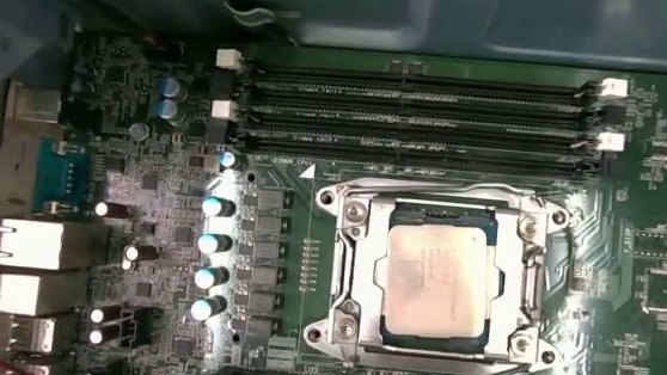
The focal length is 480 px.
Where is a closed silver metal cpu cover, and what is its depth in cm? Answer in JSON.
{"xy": [358, 269], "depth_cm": 18.6}
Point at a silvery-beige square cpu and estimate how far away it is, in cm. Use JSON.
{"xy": [433, 276], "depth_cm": 18.3}
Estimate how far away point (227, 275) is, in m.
0.193
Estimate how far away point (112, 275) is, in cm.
19.5
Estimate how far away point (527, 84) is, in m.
0.191
